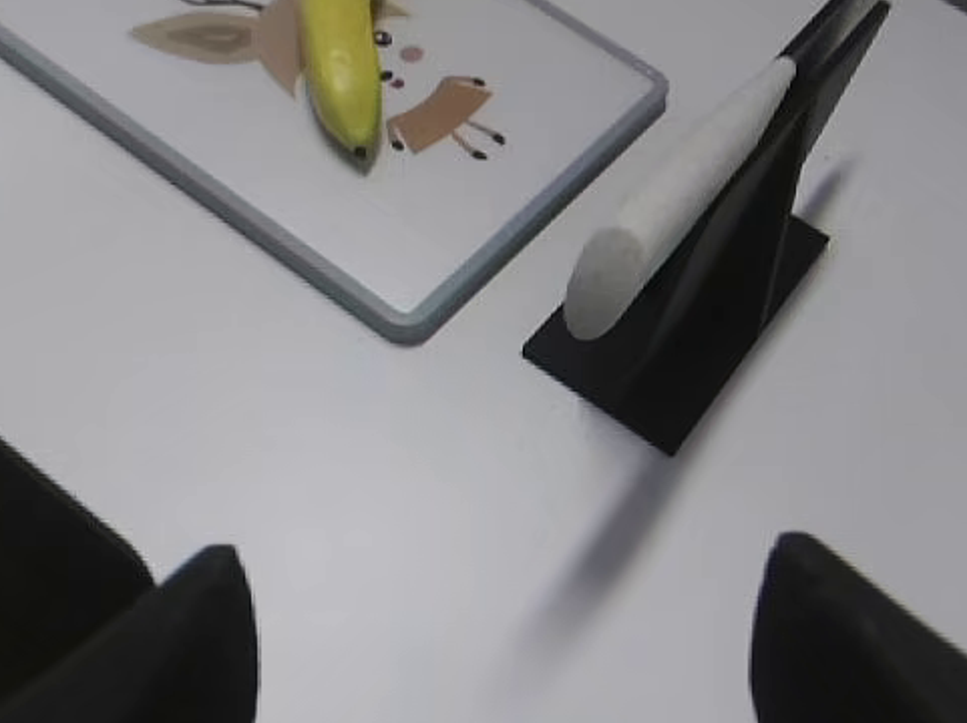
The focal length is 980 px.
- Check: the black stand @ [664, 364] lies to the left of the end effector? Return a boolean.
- false
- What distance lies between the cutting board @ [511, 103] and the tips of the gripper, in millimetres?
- 404 mm
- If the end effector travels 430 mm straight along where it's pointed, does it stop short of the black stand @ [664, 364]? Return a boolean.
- false
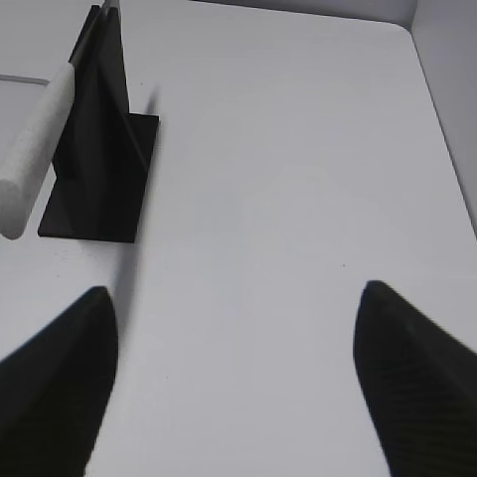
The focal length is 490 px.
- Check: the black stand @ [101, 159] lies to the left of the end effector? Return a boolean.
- true
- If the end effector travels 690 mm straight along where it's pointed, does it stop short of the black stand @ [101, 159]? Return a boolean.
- false
